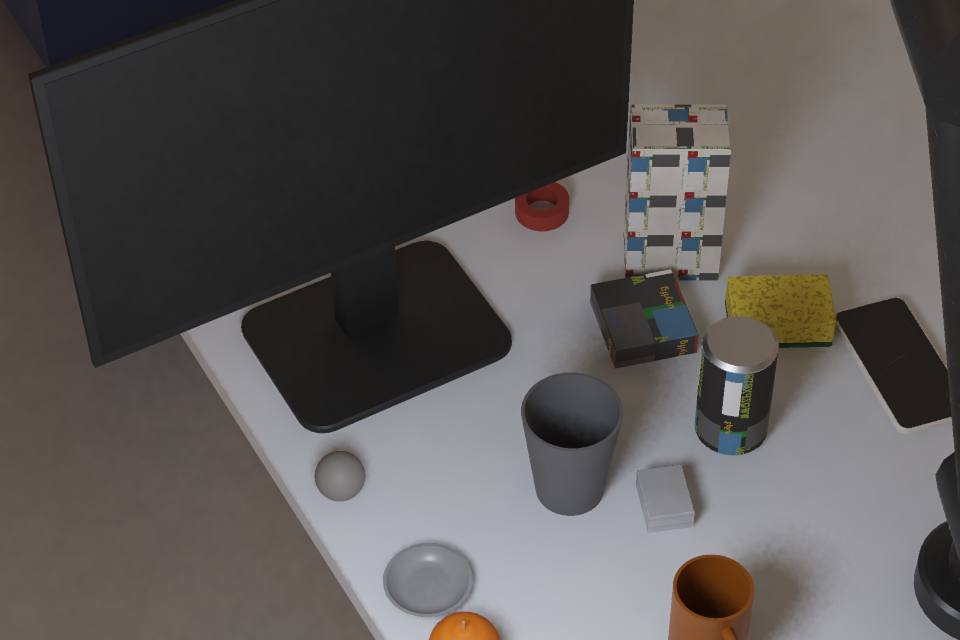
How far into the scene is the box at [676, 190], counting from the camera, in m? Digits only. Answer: 2.01
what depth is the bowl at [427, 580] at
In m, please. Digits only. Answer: 1.87
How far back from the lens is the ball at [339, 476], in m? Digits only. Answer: 1.90
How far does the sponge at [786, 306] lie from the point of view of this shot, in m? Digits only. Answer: 2.03
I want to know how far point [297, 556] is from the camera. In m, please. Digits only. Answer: 2.64
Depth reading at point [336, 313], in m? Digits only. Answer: 2.05
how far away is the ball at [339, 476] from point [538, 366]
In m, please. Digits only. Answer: 0.24
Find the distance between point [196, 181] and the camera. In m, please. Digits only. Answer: 1.79
